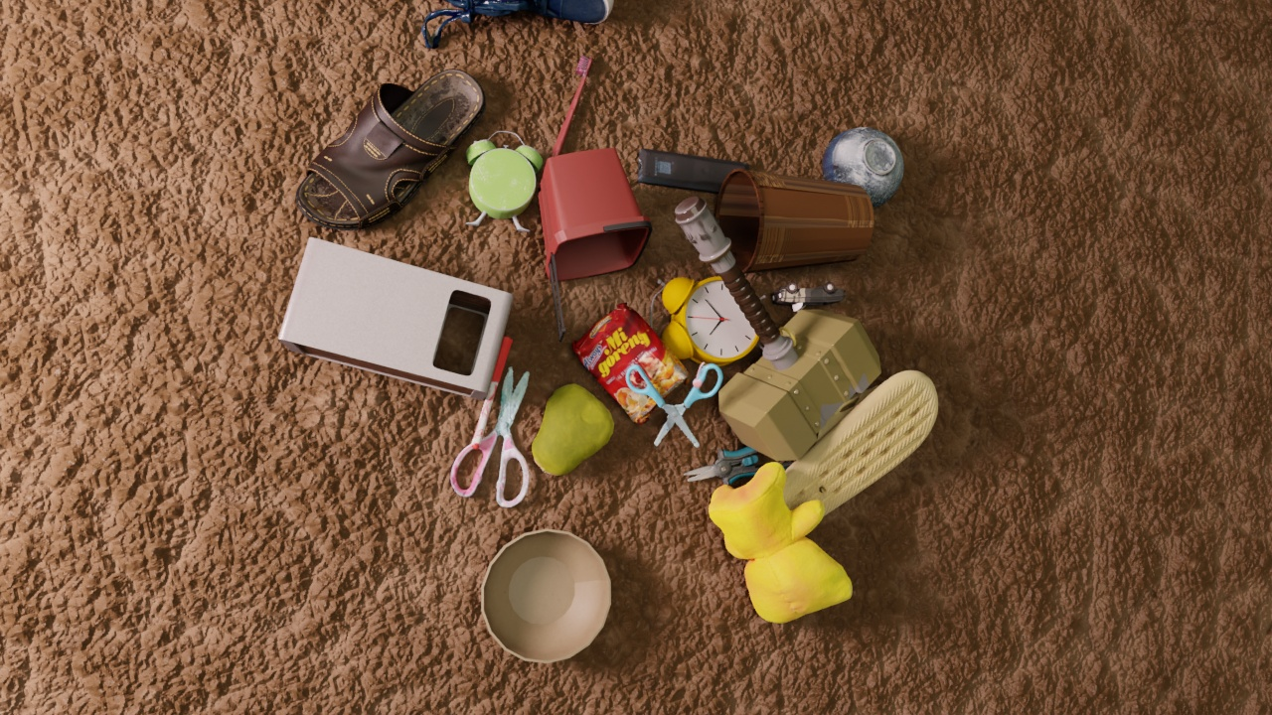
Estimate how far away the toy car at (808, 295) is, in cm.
119.9
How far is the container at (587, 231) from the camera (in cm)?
108.8
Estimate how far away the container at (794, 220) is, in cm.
116.7
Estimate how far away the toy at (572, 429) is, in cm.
110.5
